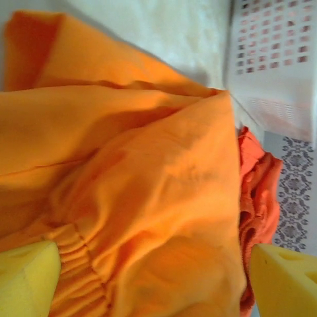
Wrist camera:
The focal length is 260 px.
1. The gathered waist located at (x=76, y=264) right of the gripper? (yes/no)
no
